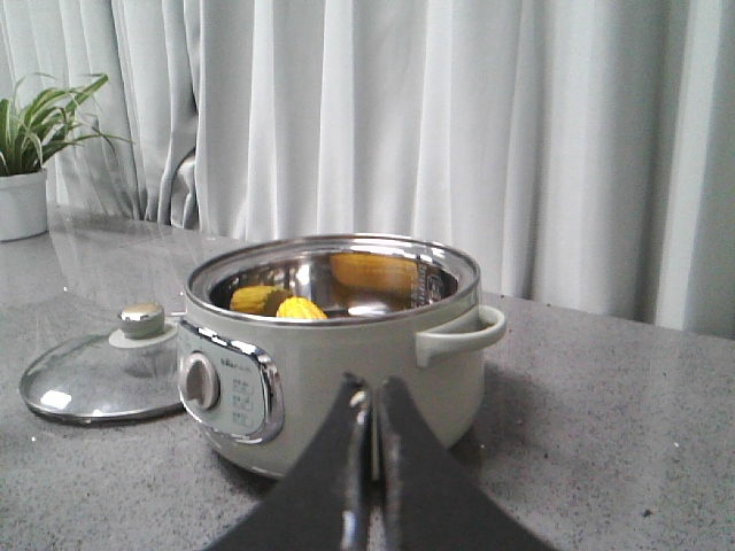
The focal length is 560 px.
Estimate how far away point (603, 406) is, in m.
0.509
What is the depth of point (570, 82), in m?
0.672
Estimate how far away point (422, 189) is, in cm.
81.6
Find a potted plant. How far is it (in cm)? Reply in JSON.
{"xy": [29, 150], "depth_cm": 118.5}
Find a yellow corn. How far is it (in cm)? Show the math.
Location: (288, 305)
Edges: (278, 308), (319, 308)
Apparent span = 319 - 278 = 41 px
Physical span ≈ 3.7 cm
Depth = focal length × physical span / apparent span = 560 × 3.7 / 41 = 50.5 cm
